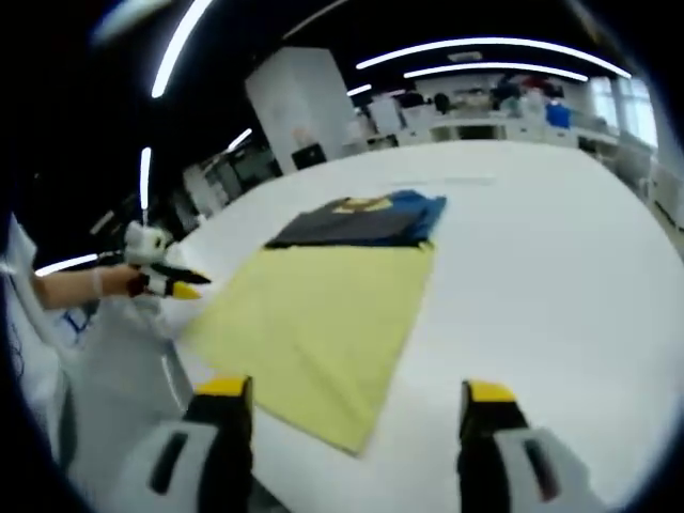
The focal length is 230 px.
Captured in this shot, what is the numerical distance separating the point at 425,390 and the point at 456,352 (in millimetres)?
40

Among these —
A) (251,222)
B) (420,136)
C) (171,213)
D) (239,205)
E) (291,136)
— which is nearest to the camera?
(251,222)

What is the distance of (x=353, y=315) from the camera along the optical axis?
22.3 cm

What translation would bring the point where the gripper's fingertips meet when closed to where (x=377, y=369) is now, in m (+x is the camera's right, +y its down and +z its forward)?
(0.009, 0.019, 0.041)

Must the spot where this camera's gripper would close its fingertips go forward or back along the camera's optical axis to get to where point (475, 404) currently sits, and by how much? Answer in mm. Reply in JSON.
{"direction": "back", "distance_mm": 54}

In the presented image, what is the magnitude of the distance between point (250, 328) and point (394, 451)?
0.222 metres

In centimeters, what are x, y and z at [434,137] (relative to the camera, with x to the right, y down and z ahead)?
(87.9, -148.1, 194.5)

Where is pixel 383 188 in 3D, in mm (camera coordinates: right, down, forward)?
(76, -215, 518)

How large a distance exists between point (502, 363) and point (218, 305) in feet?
1.331

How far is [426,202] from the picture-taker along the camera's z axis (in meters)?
0.368

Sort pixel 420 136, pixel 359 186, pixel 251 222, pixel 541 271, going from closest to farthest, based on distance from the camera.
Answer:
pixel 541 271, pixel 359 186, pixel 251 222, pixel 420 136

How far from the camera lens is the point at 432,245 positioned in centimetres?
26.5

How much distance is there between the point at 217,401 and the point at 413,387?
0.425ft

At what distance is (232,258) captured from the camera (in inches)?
19.81

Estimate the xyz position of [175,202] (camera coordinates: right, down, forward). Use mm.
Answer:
(-4133, -1730, 3856)

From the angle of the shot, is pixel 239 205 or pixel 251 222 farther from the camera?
pixel 239 205

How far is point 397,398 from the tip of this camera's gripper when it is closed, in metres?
0.043

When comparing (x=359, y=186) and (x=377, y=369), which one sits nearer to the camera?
(x=377, y=369)

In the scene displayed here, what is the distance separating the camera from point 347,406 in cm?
15.0

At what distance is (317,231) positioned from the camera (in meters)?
0.408

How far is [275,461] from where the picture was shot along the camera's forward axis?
123 mm

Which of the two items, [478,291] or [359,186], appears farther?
[359,186]

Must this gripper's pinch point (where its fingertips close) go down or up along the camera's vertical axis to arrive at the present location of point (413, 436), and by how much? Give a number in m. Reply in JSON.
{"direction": "down", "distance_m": 0.051}

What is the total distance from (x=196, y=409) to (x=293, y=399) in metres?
0.117

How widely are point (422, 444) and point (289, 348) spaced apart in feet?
0.512

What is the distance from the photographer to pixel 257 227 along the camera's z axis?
632 millimetres

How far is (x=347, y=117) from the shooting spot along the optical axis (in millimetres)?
2684
